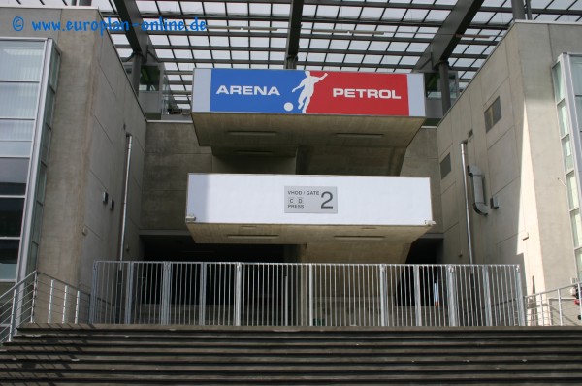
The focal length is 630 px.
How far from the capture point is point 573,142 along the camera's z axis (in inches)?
691

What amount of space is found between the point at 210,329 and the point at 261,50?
23158mm

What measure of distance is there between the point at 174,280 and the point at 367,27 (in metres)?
15.9

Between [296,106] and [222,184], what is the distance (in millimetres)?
3510

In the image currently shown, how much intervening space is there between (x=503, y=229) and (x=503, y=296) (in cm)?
227

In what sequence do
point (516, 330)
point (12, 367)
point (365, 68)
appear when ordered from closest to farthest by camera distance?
point (12, 367) → point (516, 330) → point (365, 68)

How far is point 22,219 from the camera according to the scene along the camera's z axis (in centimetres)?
1538

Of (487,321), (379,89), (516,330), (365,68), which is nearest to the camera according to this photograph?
(516,330)

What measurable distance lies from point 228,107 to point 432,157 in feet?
34.6

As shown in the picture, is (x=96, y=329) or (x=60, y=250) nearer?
(x=96, y=329)

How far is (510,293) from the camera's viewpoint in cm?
1848

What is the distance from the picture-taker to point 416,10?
30.1 m

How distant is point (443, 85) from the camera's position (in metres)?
33.7

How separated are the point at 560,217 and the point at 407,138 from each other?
20.1 ft

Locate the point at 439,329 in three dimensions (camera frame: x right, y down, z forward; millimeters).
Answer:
(3243, 2968, 13766)

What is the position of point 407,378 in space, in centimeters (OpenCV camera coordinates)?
(221, 352, 1196)

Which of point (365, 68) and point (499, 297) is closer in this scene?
point (499, 297)

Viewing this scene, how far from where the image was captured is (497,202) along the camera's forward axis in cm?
2036

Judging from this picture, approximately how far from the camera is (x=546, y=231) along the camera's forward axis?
17406 millimetres

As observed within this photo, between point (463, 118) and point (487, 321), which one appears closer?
point (487, 321)

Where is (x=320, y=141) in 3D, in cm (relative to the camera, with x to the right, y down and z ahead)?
(104, -183, 2225)

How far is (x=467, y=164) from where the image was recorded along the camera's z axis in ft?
75.9

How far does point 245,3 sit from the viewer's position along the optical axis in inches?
1163
